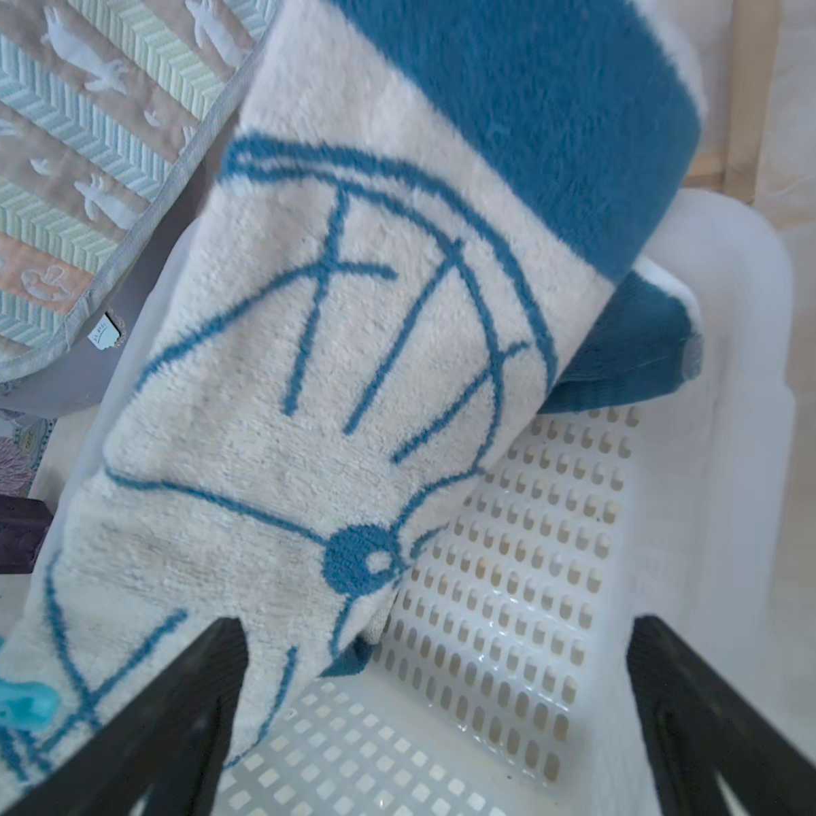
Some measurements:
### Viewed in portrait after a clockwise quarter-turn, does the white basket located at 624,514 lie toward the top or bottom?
Bottom

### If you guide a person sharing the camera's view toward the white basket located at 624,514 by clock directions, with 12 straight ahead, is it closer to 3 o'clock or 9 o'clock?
3 o'clock

